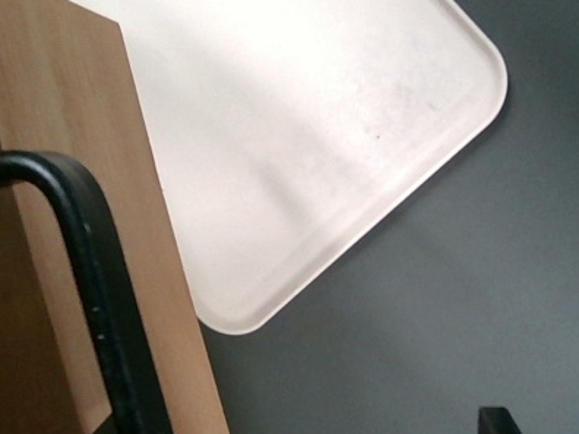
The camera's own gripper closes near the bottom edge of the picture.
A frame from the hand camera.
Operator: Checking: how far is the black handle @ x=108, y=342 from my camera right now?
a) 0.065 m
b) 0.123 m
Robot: b)
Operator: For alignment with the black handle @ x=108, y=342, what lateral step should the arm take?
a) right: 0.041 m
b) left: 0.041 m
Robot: b)
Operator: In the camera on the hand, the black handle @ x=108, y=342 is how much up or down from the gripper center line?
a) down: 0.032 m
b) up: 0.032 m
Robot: b)
